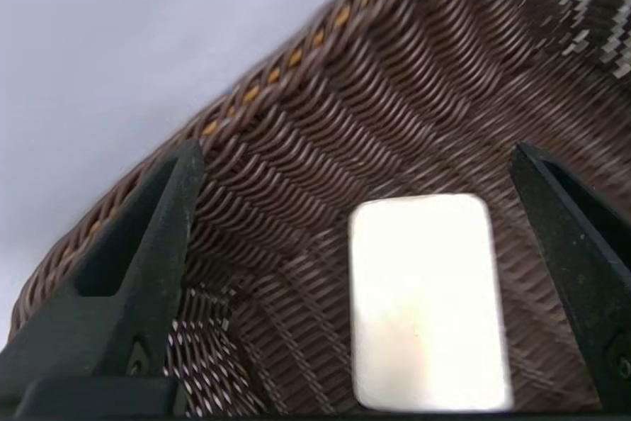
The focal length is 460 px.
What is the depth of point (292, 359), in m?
0.23
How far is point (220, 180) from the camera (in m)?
0.18
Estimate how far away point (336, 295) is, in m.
0.23
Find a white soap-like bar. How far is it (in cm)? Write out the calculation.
Location: (429, 303)
Edges: (350, 306), (501, 301)
Apparent size = sqrt((501 - 350)^2 + (306 - 301)^2) = 151 px
Real size ≈ 6.0 cm
Depth = focal length * real size / apparent size = 460 * 6.0 / 151 = 18.3 cm
